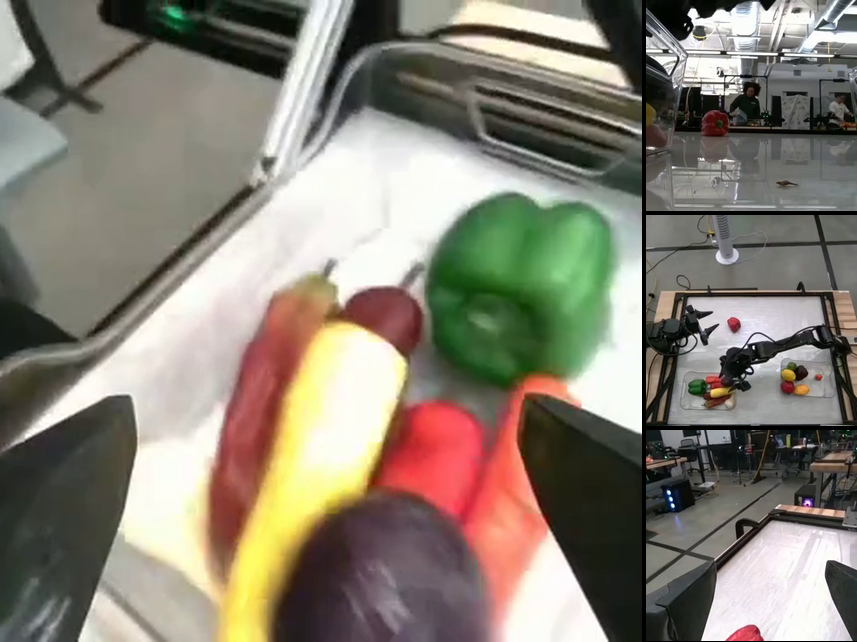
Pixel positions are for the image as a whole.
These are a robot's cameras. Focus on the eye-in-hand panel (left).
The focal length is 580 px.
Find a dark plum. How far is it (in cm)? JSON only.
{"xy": [384, 570], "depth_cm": 13.8}
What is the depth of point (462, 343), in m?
0.235
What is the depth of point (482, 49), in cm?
36.4
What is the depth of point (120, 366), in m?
0.296
